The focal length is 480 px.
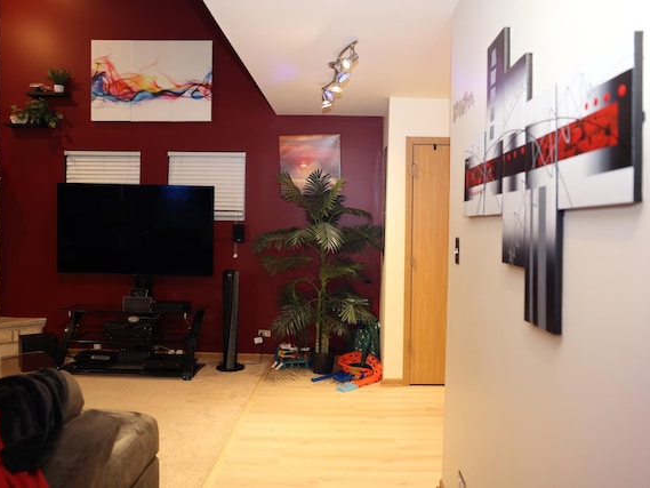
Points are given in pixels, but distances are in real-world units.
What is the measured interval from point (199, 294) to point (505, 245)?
387 centimetres

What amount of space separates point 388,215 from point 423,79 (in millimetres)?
1176

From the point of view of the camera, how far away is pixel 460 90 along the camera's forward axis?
2.31m

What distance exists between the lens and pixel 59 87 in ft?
15.7

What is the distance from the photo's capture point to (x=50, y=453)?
1391 millimetres

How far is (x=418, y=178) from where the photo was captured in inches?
163

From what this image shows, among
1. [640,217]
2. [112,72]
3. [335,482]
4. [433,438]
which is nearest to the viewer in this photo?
[640,217]

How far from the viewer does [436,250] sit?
415 cm

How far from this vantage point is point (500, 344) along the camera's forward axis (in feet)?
5.47

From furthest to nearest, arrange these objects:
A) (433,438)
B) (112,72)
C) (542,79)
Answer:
(112,72) > (433,438) > (542,79)

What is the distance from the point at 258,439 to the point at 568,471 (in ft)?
7.73

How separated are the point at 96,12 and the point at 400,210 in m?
3.65

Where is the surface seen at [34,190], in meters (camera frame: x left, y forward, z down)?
(2.96, 4.98, -0.55)

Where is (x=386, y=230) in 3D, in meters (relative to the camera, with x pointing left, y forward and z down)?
(-0.55, 4.19, -0.12)

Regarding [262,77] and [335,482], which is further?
[262,77]

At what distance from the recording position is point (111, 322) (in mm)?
4537

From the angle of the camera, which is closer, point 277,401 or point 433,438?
point 433,438

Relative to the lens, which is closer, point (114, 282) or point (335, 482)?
point (335, 482)

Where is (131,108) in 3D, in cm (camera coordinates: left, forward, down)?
(195, 489, -138)

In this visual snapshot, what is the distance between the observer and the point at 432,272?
4159 millimetres

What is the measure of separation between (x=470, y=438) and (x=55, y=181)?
15.5ft

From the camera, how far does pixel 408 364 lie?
13.7 feet

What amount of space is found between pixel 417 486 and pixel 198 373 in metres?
2.56
